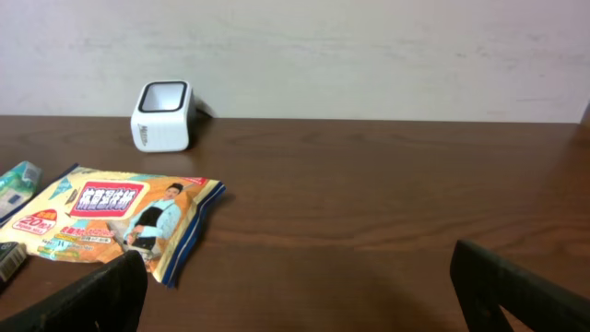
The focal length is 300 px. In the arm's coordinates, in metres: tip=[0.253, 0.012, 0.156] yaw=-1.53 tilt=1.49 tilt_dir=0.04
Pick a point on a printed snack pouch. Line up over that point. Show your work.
Printed snack pouch: at (103, 213)
Spot straight below the gripper: below the image
Gap right in the image ≈ -0.198 m
Gap up in the image ≈ 0.178 m
Image right, in the arm's axes = (cos(yaw), sin(yaw)) = (cos(-1.53), sin(-1.53)) = (0.041, -0.999)
Image up, in the arm's axes = (-sin(yaw), cos(yaw)) = (0.999, 0.041)
Move = gap right × image right + gap up × image up = -0.198 × (0.041, -0.999) + 0.178 × (0.999, 0.041) = (0.170, 0.205) m
Target = tip + move = (0.253, 0.012) + (0.170, 0.205) = (0.423, 0.217) m
Length of the move = √(0.170² + 0.205²) = 0.266 m
Already lined up (within 0.02 m)? 0.266 ≥ 0.02, so no
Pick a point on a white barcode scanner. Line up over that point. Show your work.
White barcode scanner: at (164, 113)
Spot straight below the gripper: below the image
Gap right in the image ≈ -0.205 m
Gap up in the image ≈ 0.383 m
Image right, in the arm's axes = (cos(yaw), sin(yaw)) = (cos(-1.53), sin(-1.53)) = (0.041, -0.999)
Image up, in the arm's axes = (-sin(yaw), cos(yaw)) = (0.999, 0.041)
Move = gap right × image right + gap up × image up = -0.205 × (0.041, -0.999) + 0.383 × (0.999, 0.041) = (0.374, 0.220) m
Target = tip + move = (0.253, 0.012) + (0.374, 0.220) = (0.627, 0.232) m
Length of the move = √(0.374² + 0.220²) = 0.434 m
Already lined up (within 0.02 m)? 0.434 ≥ 0.02, so no
